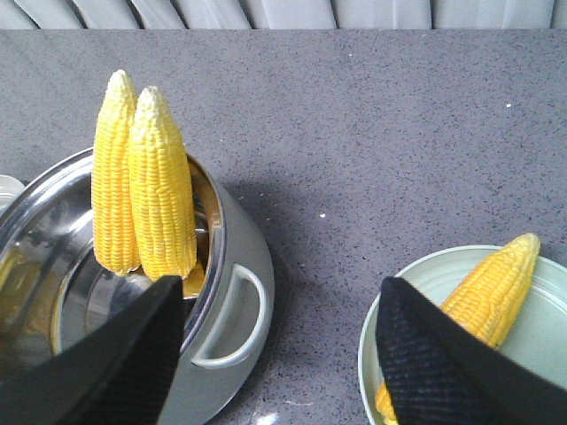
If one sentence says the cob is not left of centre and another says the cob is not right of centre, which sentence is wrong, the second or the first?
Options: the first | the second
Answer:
the second
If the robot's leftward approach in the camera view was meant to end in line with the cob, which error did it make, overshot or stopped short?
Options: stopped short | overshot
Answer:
overshot
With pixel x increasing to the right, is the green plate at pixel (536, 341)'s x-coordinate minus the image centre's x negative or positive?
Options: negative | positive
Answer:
positive
